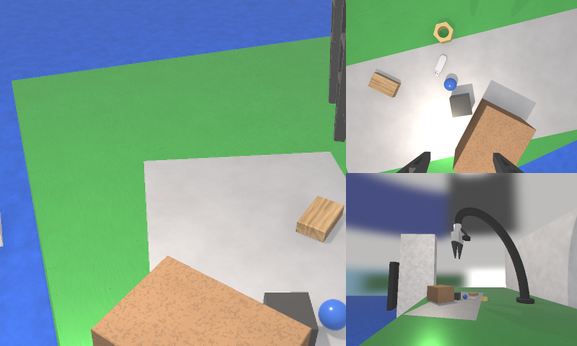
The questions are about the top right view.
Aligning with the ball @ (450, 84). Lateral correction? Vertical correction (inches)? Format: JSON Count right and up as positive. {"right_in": -1.0, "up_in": 1.6}
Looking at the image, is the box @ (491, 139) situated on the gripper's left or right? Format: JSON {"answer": "right"}
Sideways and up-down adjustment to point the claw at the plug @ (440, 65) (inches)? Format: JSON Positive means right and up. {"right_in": -2.0, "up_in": 3.3}
